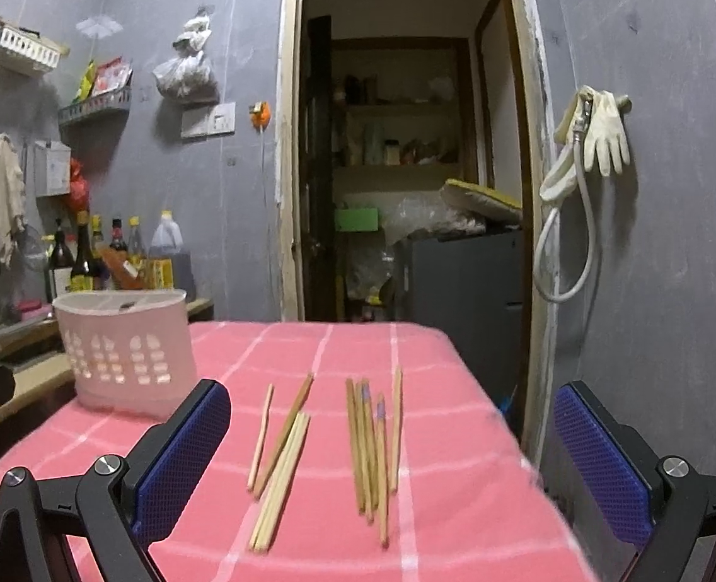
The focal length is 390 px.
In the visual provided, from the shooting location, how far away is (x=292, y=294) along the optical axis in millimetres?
1058

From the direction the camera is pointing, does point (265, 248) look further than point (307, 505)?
Yes

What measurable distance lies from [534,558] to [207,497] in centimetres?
22.9

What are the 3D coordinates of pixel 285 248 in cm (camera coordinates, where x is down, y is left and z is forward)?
(-11.3, 19.6, 103.8)

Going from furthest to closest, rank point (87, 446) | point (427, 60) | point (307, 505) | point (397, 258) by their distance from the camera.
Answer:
point (427, 60), point (397, 258), point (87, 446), point (307, 505)

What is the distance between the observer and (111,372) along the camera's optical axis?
360 mm

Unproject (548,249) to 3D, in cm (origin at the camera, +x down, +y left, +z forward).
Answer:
(-11.1, -52.3, 97.5)

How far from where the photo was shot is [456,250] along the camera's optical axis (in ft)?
4.50

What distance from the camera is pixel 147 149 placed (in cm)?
100.0

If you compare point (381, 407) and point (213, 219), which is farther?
point (213, 219)

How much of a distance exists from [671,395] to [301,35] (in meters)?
1.34

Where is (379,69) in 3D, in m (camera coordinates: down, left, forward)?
(-1.386, -0.116, 2.146)

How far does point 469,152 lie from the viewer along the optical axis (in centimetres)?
210.9

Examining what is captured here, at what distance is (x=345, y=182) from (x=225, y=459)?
213.0 centimetres

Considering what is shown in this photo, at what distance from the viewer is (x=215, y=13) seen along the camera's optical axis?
3.008ft

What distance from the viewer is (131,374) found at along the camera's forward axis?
0.36 meters

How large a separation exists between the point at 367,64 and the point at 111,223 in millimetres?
1836

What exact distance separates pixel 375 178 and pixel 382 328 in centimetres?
177.7

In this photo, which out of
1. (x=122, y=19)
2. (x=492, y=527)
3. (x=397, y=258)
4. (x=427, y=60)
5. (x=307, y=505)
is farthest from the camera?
(x=427, y=60)

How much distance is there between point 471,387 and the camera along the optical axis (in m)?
0.43

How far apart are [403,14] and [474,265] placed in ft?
5.51

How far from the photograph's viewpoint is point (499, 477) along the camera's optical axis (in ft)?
0.84

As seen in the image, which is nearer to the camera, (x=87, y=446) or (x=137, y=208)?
(x=87, y=446)
